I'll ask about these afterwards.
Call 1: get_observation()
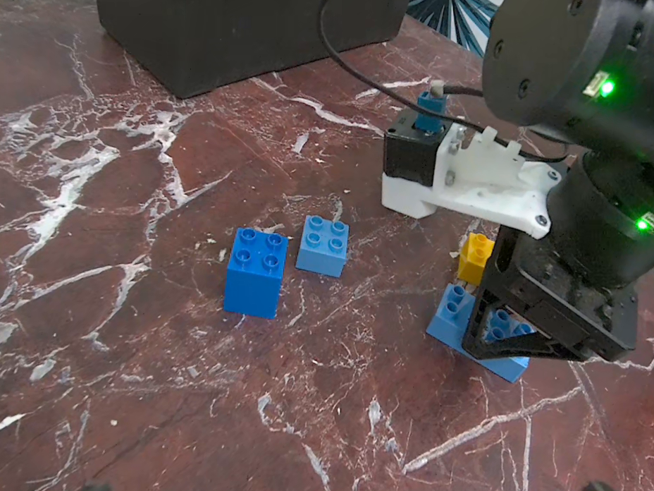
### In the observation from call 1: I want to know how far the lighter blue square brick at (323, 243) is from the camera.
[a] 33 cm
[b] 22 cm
a

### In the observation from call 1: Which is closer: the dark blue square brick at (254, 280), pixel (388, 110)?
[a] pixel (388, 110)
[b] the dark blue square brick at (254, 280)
b

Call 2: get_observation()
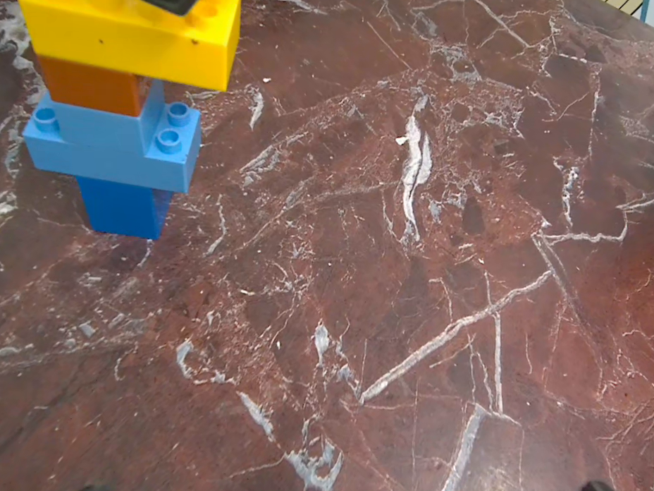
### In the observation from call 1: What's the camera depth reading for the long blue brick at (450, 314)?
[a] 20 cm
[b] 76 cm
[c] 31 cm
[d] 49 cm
c

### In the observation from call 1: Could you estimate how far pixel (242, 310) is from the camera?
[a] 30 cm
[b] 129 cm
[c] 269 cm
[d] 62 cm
a

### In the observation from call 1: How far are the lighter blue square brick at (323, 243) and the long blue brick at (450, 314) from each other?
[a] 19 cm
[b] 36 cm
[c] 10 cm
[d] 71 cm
c

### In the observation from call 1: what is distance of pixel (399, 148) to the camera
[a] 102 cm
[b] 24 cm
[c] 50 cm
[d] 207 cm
b

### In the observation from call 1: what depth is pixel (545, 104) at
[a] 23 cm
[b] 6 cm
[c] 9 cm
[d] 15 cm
d

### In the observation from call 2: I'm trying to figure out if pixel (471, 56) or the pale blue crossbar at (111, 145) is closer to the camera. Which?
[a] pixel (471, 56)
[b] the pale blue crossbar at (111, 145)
b

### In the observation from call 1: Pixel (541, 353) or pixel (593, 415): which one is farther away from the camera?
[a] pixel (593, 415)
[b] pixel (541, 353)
a

